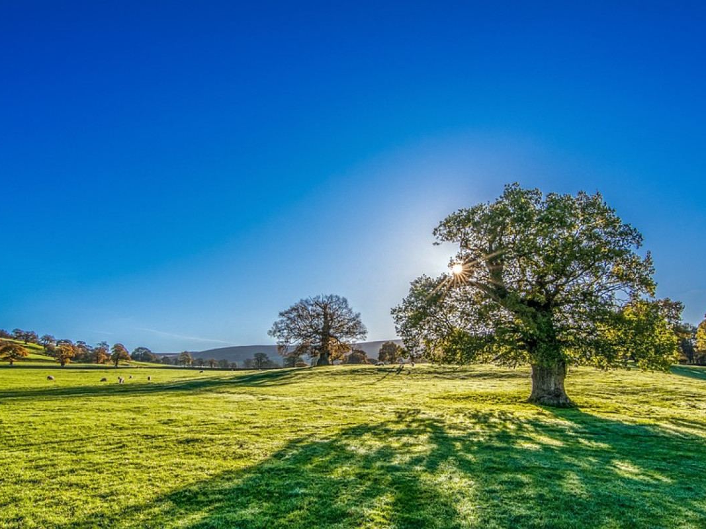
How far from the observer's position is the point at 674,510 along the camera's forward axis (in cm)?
712

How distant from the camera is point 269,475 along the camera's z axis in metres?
9.25

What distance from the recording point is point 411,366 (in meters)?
53.9

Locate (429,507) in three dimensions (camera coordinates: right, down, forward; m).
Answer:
(1.53, 4.80, 7.28)

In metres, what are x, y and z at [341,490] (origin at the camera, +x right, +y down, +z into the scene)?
(-0.24, 5.01, 8.26)

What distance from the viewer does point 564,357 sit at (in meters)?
22.2

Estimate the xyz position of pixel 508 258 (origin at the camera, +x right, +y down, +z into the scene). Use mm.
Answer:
(10657, -357, 24994)

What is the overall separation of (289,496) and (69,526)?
383 centimetres

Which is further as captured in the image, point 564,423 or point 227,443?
point 564,423

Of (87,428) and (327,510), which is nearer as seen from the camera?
(327,510)

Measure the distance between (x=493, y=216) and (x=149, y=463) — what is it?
23.0 meters

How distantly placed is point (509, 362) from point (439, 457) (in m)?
16.7

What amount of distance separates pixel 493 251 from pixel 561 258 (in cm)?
421

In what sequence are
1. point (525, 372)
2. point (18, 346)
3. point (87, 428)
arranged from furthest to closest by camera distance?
point (18, 346)
point (525, 372)
point (87, 428)

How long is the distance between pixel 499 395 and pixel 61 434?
26687 millimetres

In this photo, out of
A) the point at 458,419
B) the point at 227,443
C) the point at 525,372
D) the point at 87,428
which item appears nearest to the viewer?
the point at 227,443

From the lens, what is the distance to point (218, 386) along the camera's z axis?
36.7 metres

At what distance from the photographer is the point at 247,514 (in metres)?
7.10

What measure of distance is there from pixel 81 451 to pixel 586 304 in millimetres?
26615

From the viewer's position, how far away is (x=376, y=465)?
1010cm

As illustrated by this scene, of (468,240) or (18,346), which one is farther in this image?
(18,346)

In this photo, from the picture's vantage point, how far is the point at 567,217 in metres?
24.0

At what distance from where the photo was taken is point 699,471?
32.3 ft
